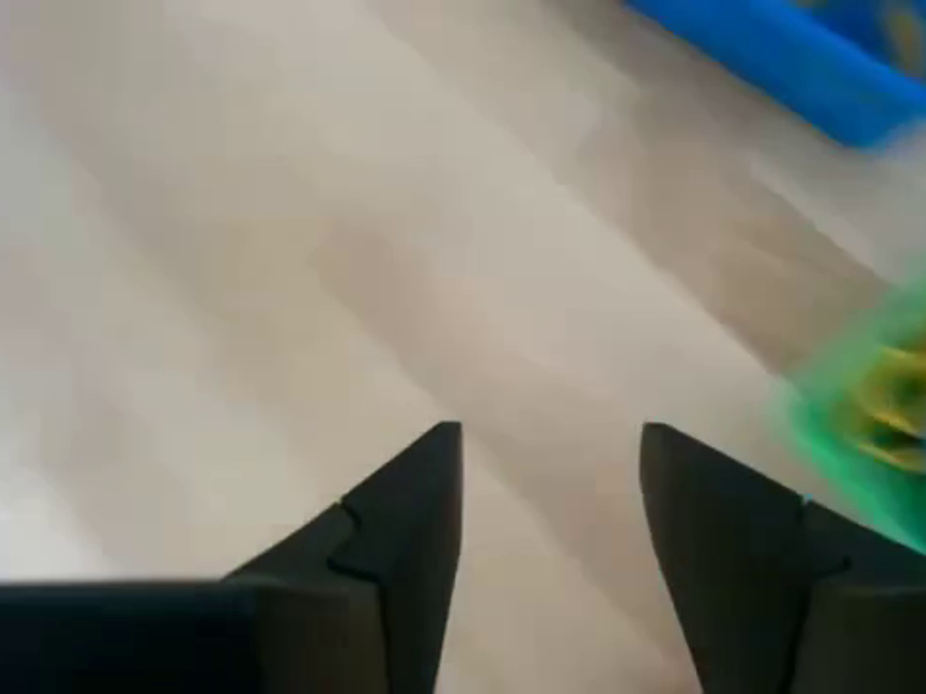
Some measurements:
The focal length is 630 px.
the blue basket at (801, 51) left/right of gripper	right
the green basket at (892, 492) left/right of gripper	right
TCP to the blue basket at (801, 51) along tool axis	10.7 cm
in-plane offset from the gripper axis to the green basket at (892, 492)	right 8.9 cm; down 3.5 cm
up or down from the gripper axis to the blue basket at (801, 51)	up
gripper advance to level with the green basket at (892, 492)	3.9 cm
